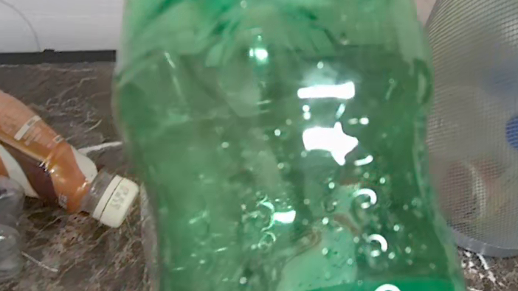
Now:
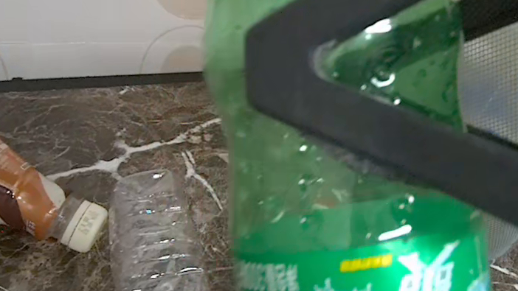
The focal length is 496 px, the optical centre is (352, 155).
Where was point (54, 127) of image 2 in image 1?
[85, 99]
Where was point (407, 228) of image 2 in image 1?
moved
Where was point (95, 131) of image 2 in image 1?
hidden
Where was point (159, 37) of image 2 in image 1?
hidden
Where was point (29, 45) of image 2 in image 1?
[60, 16]
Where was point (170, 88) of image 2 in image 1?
hidden
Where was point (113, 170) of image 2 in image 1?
hidden
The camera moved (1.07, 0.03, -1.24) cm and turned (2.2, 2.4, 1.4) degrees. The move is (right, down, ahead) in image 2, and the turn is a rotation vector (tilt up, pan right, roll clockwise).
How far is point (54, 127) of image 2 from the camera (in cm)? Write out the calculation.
Match in image 1: (85, 99)
Lens distortion: small
With the camera's turn undone = (85, 99) rotated by (-2.2, -2.4, -1.4) degrees = (57, 124)
Parallax in x = 57 − 54 = 3 px, too small to triangulate
Depth ≈ 42.3 cm
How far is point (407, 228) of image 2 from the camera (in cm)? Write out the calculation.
Match in image 1: it moved, so can't triangulate
Depth ≈ 9.8 cm
